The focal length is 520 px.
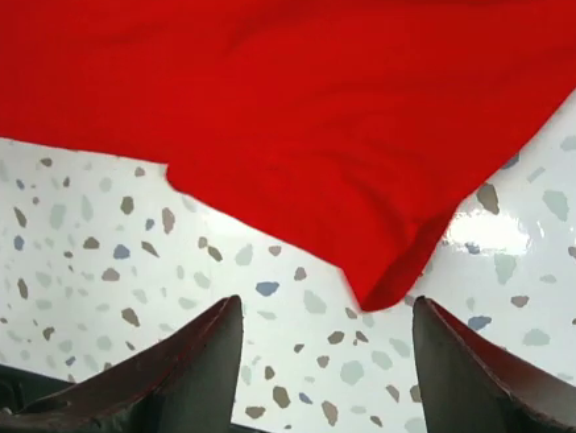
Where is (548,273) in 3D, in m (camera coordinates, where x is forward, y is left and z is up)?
(0.285, -0.150, -0.033)

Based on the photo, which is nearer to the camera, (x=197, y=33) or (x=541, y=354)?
(x=541, y=354)

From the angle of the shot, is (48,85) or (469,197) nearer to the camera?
(469,197)

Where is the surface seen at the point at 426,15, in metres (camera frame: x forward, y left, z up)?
(0.276, -0.074, 0.107)

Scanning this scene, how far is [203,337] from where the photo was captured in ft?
0.34

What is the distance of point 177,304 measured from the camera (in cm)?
41.7

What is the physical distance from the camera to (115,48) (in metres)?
0.38

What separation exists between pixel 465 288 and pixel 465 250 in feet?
0.08

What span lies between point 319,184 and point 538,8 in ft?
0.51

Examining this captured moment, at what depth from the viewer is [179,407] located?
85mm

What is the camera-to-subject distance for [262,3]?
0.32 meters

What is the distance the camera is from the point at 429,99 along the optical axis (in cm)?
28.9

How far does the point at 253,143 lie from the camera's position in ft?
1.14

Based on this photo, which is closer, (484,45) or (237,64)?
(484,45)

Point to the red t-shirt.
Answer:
[380, 288]

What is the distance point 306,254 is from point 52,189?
0.772 ft

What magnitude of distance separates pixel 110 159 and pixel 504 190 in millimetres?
290

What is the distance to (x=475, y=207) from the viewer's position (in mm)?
296
